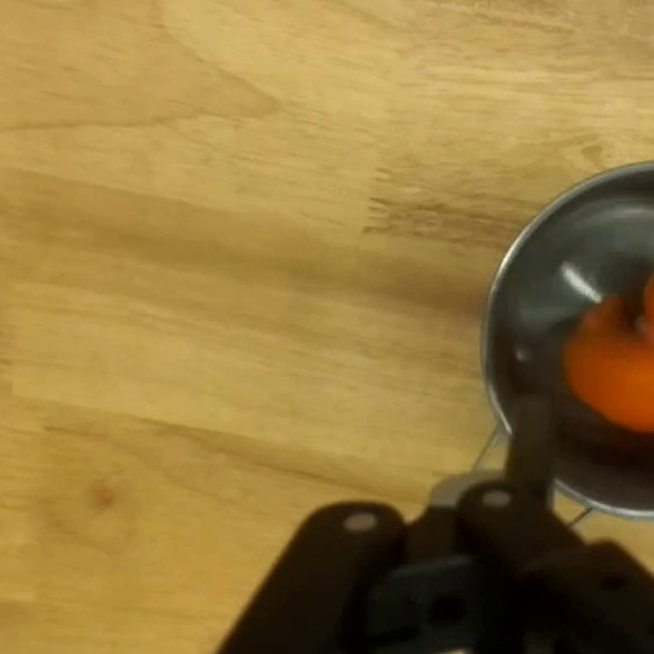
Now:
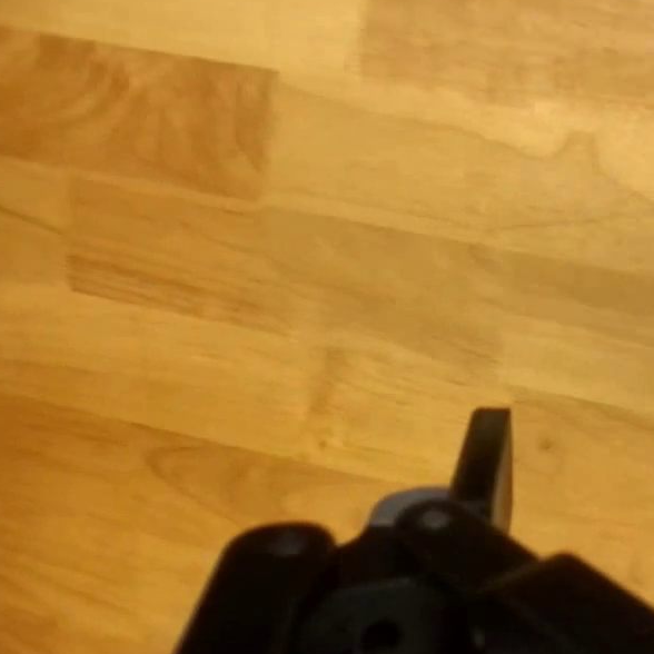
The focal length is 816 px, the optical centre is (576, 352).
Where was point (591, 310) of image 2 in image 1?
[166, 274]
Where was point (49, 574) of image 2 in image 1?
out of view
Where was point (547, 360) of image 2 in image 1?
[97, 359]
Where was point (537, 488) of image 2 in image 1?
[96, 572]
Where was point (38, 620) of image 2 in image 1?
out of view
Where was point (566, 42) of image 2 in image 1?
out of view
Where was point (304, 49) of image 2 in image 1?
out of view
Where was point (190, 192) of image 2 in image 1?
out of view
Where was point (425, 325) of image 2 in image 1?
out of view
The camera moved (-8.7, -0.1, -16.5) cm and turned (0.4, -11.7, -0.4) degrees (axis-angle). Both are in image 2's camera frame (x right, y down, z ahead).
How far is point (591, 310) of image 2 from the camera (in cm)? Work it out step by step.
In image 1: (166, 274)
Lens distortion: small
Corrected for the turn = (166, 274) rotated by (-0.4, 11.7, 0.4) degrees = (358, 283)
Disparity in x = 358 - 591 = -233 px
Pixels from centre = 358 - 576 = -218 px
Depth = (focal length · move right - pixels from centre · move ahead) / disparity = (816 · (-8.7) - (-218) · (-16.5)) / (-233) = (-7099.2 - 3597) / (-233) = -10696.2 / (-233) = 45.9 cm
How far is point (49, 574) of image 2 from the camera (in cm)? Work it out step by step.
In image 1: out of view, so can't triangulate
Estimated depth ≈ 56.7 cm
